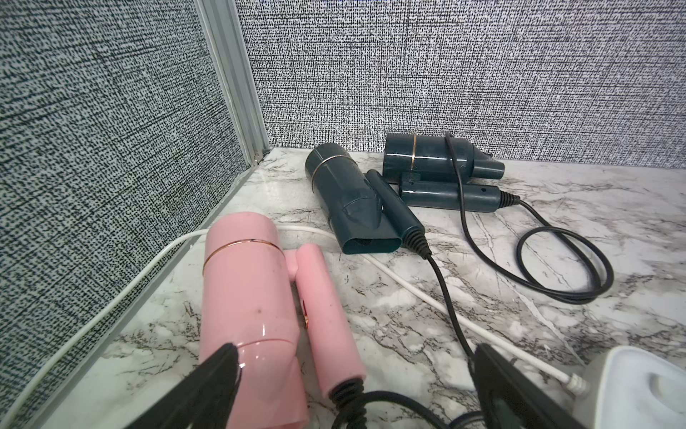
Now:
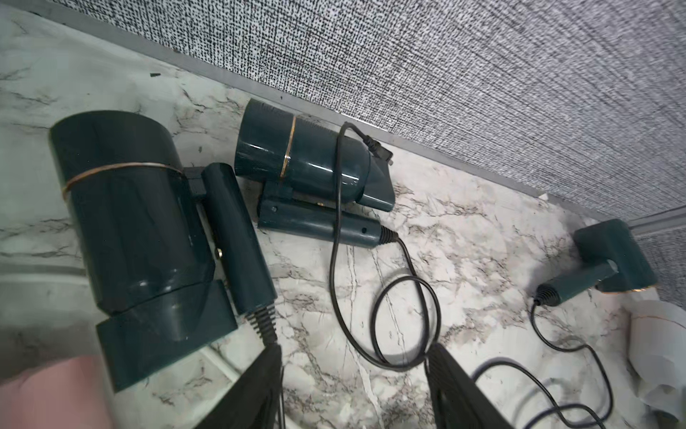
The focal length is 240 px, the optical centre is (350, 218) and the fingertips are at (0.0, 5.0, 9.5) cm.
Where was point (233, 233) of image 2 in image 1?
[387, 197]
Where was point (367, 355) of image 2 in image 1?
[527, 283]
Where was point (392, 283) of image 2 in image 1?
[528, 232]
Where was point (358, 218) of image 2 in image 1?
[476, 185]
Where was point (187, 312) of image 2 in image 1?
[373, 214]
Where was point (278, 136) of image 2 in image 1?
[407, 144]
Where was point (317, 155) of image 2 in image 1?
[434, 149]
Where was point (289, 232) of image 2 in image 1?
[423, 205]
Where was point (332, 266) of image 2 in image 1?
[464, 223]
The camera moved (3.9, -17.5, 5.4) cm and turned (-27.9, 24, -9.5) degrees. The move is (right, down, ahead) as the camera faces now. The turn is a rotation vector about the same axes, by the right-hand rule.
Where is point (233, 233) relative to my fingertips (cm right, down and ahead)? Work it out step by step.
Match in image 1: (387, 197)
Lens distortion: small
With the camera's turn undone = (387, 197) rotated by (27.9, -24, 9.5) degrees = (295, 58)
Disparity in y = 58 - 233 = -175 px
Pixels from centre = 58 - 218 = -160 px
Depth = (focal length × move down - pixels from centre × move ahead) / disparity = (240 × (-17.5) - (-160) × 5.4) / (-175) = (-4200 - (-864)) / (-175) = -3336 / (-175) = 19.1 cm
Right of the camera = (x - centre x) × depth / focal length = (233 - 350) × 19.1 / 240 = -9.3 cm
Down from the camera = (y - centre y) × depth / focal length = (233 - 218) × 19.1 / 240 = 1.2 cm
From the fingertips = (right, down, depth) - fingertips = (-9.3, 1.2, 19.1) - (0.0, 5.0, 9.5) = (-9.3, -3.8, 9.6) cm
Between the fingers? no
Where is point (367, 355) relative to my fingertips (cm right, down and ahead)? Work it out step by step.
Match in image 1: (527, 283)
Lens distortion: small
With the camera's turn undone = (527, 283) rotated by (27.9, -24, 9.5) degrees = (398, 177)
Disparity in y = 177 - 355 = -178 px
Pixels from centre = 177 - 218 = -41 px
Depth = (focal length × move down - pixels from centre × move ahead) / disparity = (240 × (-17.5) - (-41) × 5.4) / (-178) = (-4200 - (-221.4)) / (-178) = -3978.6 / (-178) = 22.4 cm
Right of the camera ≈ 1.6 cm
Down from the camera ≈ 12.0 cm
From the fingertips = (right, down, depth) - fingertips = (1.6, 12.0, 22.4) - (0.0, 5.0, 9.5) = (1.6, 7.0, 12.9) cm
Between the fingers? no
